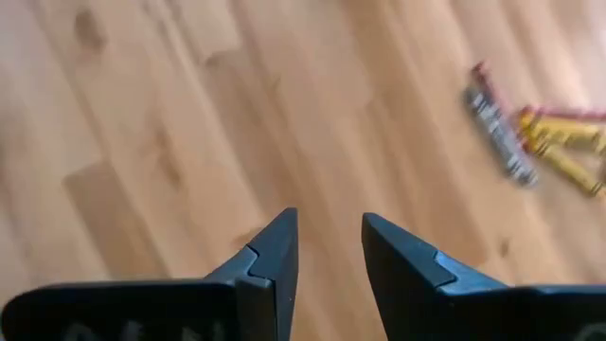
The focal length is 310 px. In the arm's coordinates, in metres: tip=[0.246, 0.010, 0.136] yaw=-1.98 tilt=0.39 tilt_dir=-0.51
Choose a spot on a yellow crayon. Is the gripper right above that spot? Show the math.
Yellow crayon: pixel (562, 132)
Going straight down, the gripper lands at: (314, 198)
Offset right in the picture ≈ 0.219 m
Offset up in the picture ≈ 0.058 m
Picture right, in the arm's axes = (cos(yaw), sin(yaw)) = (cos(-1.98), sin(-1.98)) = (-0.398, -0.917)
Picture up, in the arm's axes = (-sin(yaw), cos(yaw)) = (0.917, -0.398)
Move = offset right × picture right + offset up × picture up = 0.219 × (-0.398, -0.917) + 0.058 × (0.917, -0.398) = (-0.034, -0.224) m
New position = tip + move = (0.246, 0.010) + (-0.034, -0.224) = (0.212, -0.214) m
Length of the move = √((-0.034)² + (-0.224)²) = 0.227 m
Lined up (within 0.02 m)? 0.227 ≥ 0.02, so no
